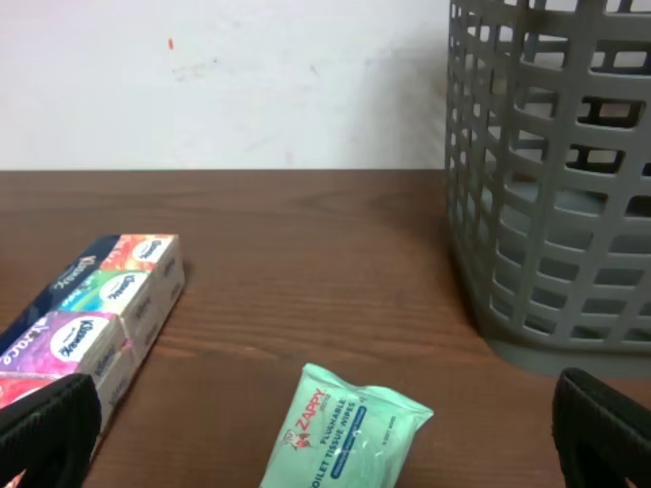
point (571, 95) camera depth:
20 centimetres
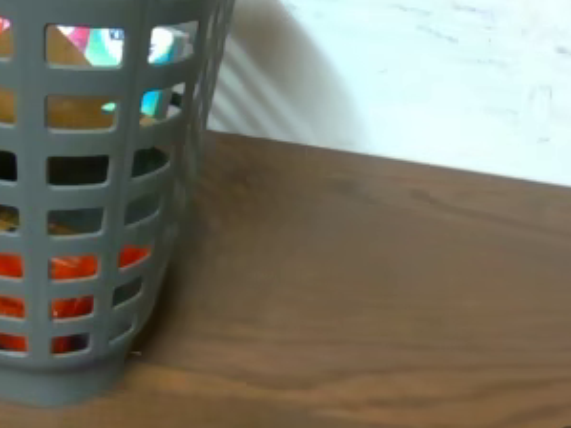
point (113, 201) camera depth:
23 centimetres
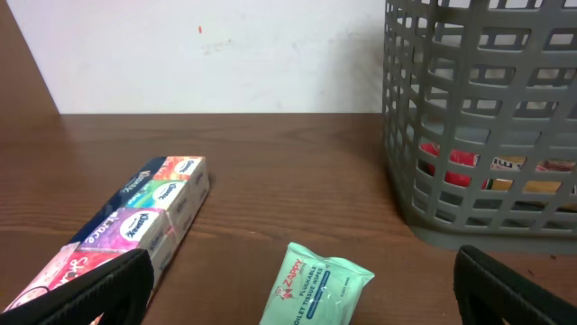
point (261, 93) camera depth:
61 centimetres
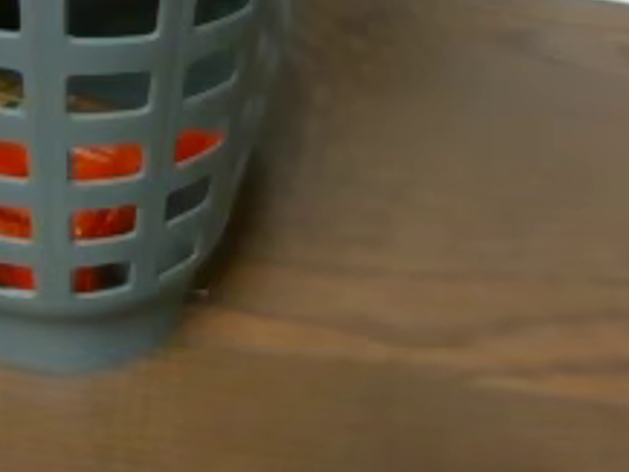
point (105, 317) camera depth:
30 centimetres
